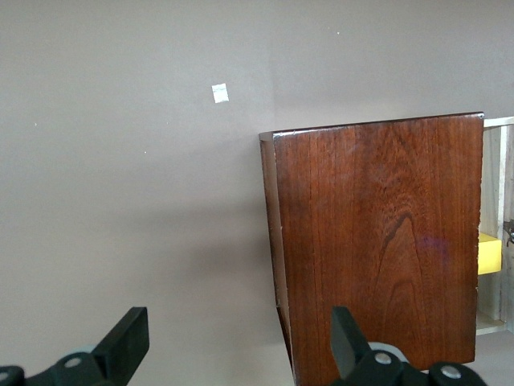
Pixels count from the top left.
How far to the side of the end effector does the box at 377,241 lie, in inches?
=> 6.2in right
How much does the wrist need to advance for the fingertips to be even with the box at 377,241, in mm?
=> about 220mm
